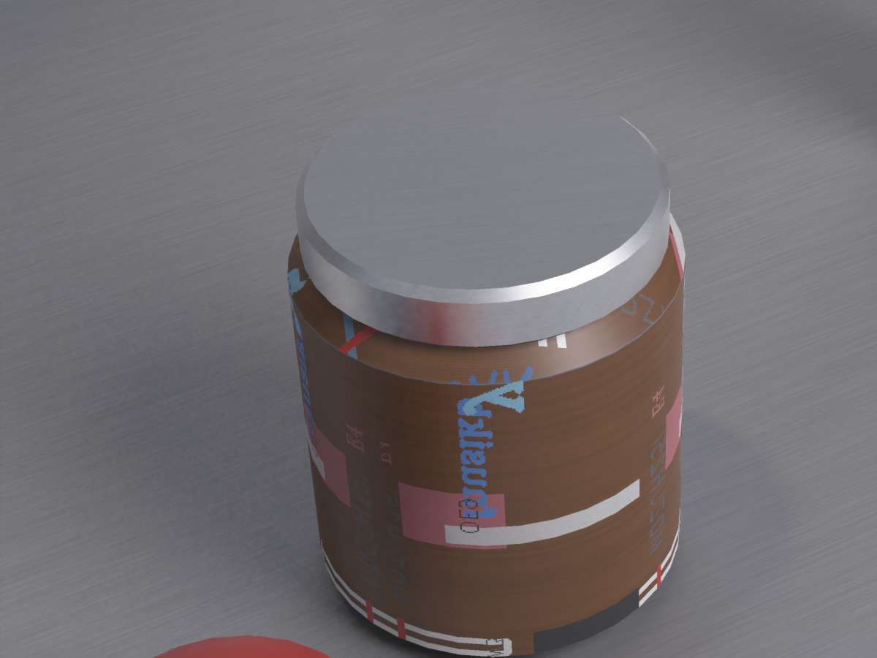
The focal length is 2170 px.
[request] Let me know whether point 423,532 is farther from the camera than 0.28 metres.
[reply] yes
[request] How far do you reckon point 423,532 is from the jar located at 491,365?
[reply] 0.049 metres
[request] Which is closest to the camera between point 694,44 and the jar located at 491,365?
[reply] the jar located at 491,365
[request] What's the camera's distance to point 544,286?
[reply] 0.431 metres
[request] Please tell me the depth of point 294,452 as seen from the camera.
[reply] 0.555 metres
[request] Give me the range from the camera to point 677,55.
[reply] 0.694 metres
